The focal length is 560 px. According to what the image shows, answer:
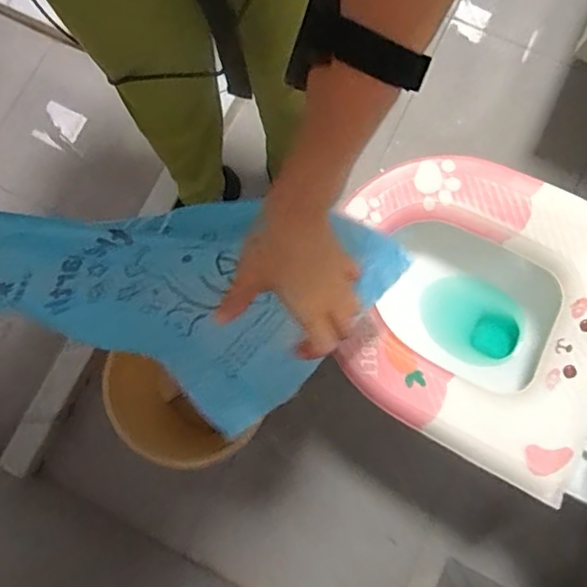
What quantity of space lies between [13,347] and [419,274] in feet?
2.74

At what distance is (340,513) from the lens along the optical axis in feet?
3.61

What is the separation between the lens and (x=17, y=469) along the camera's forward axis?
1073mm

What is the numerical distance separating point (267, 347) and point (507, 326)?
497mm

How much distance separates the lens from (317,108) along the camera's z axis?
329 millimetres

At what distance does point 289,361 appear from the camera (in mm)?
599

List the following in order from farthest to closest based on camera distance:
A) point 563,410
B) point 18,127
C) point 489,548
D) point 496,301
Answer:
point 18,127 > point 489,548 > point 496,301 > point 563,410

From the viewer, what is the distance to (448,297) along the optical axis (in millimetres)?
929

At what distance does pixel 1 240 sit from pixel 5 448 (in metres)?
0.84

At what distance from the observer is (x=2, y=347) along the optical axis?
3.829ft

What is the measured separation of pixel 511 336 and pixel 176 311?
1.960 feet

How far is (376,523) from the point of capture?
108.8cm

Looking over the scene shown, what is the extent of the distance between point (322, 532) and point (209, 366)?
2.078 feet

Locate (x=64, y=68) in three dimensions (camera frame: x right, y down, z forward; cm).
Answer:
(-56.6, -55.7, 135.4)

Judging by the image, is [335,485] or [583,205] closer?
[583,205]

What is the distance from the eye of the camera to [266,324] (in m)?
0.58

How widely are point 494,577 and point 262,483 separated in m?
0.45

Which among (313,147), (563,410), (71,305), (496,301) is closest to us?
(313,147)

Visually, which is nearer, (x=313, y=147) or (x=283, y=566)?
(x=313, y=147)

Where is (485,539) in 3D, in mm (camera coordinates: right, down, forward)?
(359, 458, 1060)

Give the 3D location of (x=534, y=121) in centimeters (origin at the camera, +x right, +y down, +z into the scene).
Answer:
(54.5, -39.0, 123.1)

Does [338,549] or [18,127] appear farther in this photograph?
[18,127]

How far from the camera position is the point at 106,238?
439 mm
